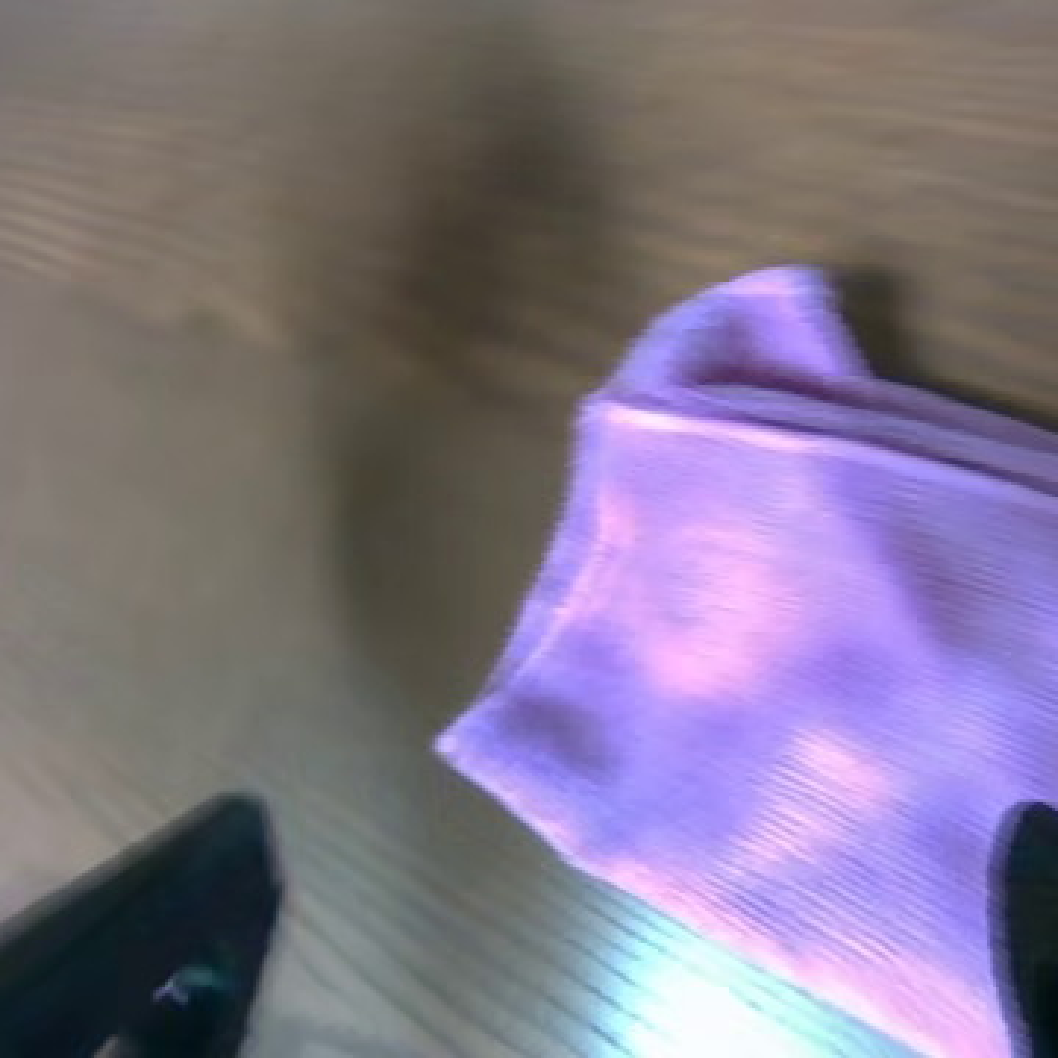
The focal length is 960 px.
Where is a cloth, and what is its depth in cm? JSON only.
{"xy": [900, 618], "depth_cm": 19.6}
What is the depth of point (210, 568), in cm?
33.1
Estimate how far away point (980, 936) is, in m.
0.188
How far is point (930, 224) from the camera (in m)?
0.256
